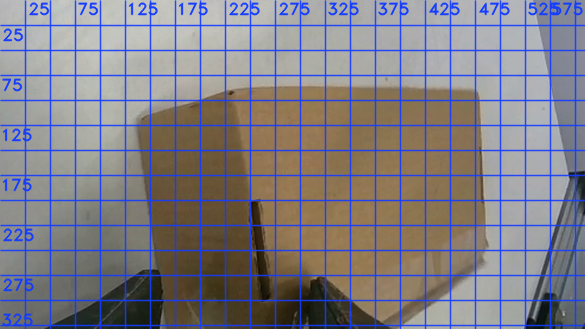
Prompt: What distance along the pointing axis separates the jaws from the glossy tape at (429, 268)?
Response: 4.3 centimetres forward.

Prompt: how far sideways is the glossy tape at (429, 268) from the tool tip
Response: Roughly 8.8 centimetres to the right for the glossy tape at (429, 268).

